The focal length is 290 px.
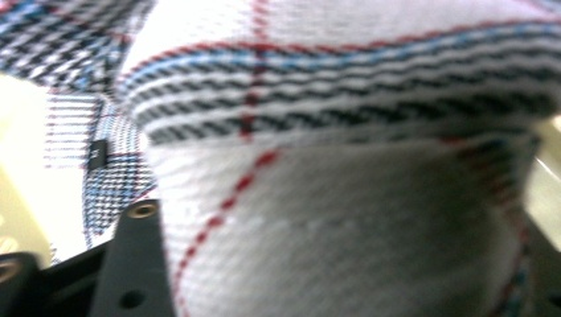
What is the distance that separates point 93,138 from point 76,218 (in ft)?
0.137

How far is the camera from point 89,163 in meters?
0.145

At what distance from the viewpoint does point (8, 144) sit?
15.9 centimetres

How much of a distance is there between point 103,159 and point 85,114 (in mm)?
26

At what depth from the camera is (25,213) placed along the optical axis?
149 mm

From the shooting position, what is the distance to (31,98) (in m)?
0.155

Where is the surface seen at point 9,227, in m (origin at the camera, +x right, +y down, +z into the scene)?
(-0.132, 0.034, 0.139)

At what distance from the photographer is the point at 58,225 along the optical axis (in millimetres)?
146

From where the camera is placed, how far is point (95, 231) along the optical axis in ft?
0.458

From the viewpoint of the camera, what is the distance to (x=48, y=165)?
151 mm

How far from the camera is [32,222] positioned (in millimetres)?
147

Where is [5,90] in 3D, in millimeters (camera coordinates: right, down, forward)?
(-152, -38, 158)

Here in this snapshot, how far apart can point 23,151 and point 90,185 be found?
5.0cm

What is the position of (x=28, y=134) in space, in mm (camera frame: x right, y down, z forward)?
(-138, -13, 155)

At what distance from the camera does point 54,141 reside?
0.151 meters
